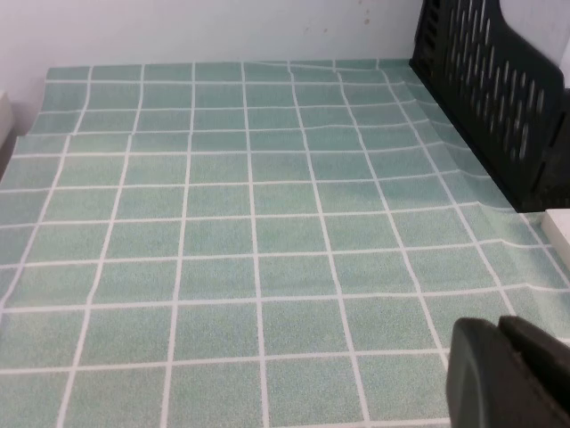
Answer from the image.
range to the holder seen at 499,97	42.2 centimetres.
point 216,407 camera depth	27.2 centimetres.
point 458,408 range from camera	11.0 centimetres.
depth at point 443,163	44.8 centimetres.
point 321,161 depth value	44.6 centimetres.
distance from camera to point 186,78	55.3 centimetres.
